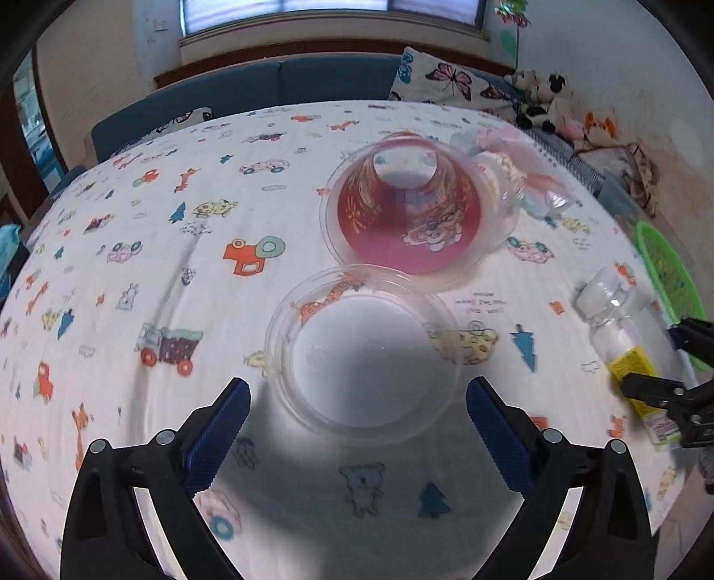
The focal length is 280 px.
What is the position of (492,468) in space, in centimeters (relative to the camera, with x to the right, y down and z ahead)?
(6.8, 8.2, 10.6)

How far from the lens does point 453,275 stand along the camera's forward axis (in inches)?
6.73

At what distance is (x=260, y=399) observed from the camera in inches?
4.91

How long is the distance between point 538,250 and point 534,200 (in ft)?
0.199

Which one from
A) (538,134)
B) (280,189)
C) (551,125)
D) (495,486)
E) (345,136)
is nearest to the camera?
(495,486)

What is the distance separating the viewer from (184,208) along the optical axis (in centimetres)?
21.3

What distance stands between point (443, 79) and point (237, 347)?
1.204 metres

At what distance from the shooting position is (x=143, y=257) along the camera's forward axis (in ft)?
0.588

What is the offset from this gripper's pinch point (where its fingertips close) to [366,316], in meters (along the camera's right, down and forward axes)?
(0.006, -0.028, 0.023)

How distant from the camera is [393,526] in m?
0.092

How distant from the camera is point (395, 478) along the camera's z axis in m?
0.106

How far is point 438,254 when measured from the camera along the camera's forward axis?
16.8 cm

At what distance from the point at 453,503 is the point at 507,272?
0.153 metres

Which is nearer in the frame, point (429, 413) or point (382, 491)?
point (382, 491)

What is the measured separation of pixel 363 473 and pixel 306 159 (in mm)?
274

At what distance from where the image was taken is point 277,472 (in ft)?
0.346

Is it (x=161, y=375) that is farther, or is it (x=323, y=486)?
(x=161, y=375)

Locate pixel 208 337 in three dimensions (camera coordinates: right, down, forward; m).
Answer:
(-0.085, 0.019, 0.142)

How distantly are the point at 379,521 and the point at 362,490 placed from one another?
0.018m

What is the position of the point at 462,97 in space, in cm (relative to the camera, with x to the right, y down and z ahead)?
(43.4, -84.1, 82.7)

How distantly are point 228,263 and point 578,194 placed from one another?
0.432 m

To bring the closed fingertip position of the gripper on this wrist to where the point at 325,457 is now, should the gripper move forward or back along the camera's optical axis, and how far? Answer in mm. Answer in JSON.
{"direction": "back", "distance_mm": 19}

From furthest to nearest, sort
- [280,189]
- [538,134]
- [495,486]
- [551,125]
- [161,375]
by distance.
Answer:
[538,134]
[551,125]
[280,189]
[161,375]
[495,486]

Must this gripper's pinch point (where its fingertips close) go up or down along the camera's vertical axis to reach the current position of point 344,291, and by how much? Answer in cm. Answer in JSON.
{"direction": "up", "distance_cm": 4.2}

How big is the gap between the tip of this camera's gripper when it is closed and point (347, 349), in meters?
0.016

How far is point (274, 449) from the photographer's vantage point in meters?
0.112

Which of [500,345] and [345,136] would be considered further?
[345,136]
